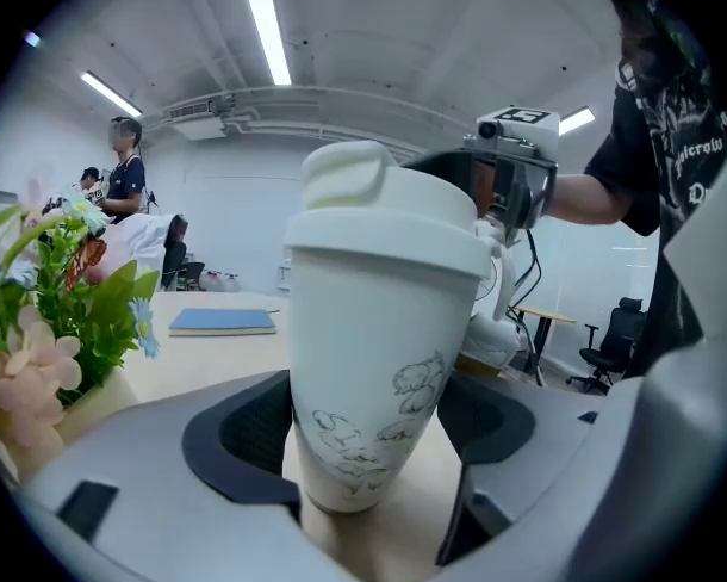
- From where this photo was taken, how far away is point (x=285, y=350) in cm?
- 31 cm
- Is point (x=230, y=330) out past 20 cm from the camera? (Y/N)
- Y
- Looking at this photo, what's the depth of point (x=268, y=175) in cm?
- 251 cm
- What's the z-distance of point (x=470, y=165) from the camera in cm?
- 13 cm
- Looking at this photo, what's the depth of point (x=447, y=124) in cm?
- 242 cm
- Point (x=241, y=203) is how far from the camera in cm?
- 249 cm
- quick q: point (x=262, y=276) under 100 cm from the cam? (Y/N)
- N
